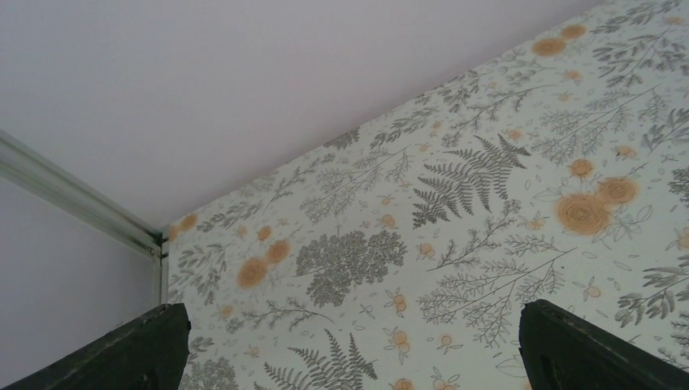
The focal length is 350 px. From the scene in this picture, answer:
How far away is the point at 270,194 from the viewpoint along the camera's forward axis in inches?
19.54

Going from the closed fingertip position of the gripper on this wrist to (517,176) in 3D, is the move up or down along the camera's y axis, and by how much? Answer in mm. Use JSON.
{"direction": "up", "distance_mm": 53}

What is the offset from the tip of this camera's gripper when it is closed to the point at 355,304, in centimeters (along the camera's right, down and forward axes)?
(0.8, 7.9, 26.7)

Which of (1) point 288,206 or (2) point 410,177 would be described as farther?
(1) point 288,206

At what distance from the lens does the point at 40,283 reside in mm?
363

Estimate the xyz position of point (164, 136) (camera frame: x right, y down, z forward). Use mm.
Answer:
(-232, -74, 447)

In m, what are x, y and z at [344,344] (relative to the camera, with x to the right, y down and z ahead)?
(-0.001, 0.147, 0.342)

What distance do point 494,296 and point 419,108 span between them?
27.6cm

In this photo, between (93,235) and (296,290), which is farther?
(93,235)

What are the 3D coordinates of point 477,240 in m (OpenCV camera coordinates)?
(0.134, 0.048, 0.357)

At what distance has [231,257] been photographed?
0.45 meters

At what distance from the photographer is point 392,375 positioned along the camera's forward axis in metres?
0.31

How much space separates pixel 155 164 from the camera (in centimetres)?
47.2

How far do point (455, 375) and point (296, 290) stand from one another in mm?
184

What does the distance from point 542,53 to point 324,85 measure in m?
0.30

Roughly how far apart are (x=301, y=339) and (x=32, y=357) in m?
0.25

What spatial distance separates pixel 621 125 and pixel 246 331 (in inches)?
18.30

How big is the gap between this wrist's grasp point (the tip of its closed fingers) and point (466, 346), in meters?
0.26

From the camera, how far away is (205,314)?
0.42m

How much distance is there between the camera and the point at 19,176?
394 mm

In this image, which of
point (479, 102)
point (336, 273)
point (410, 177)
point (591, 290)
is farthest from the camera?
point (479, 102)

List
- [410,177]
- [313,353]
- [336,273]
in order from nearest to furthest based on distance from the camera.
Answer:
[313,353]
[336,273]
[410,177]

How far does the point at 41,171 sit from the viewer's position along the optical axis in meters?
0.41

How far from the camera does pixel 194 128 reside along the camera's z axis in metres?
0.45

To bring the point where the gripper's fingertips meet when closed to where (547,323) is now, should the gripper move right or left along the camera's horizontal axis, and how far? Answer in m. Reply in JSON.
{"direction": "right", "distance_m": 0.045}

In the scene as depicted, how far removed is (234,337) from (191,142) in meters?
0.25

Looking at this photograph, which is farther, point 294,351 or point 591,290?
point 294,351
